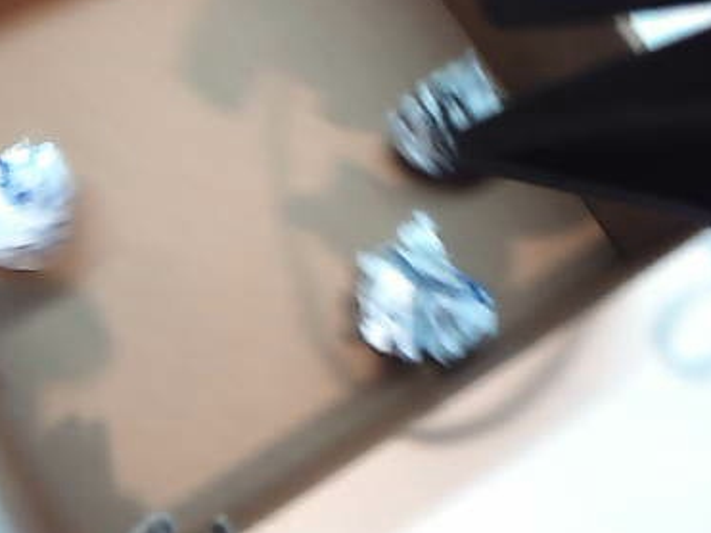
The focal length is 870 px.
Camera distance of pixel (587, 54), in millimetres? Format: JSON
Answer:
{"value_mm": 263}
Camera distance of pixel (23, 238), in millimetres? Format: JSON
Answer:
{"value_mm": 237}
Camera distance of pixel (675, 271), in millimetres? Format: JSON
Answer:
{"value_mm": 305}
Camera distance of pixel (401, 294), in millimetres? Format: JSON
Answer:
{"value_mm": 265}
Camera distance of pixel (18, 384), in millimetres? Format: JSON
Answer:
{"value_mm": 251}
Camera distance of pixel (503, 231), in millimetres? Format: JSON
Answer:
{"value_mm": 294}
